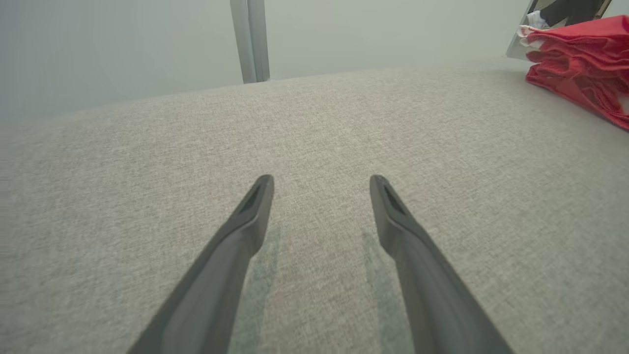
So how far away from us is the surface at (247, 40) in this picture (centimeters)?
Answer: 54 cm
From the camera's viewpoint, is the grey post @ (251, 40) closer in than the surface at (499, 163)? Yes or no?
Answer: No
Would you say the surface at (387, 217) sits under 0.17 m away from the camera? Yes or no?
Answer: Yes
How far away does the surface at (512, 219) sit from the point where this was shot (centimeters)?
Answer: 14 cm
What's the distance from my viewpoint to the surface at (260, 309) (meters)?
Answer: 0.10 m
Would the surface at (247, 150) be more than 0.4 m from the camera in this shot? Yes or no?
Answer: No
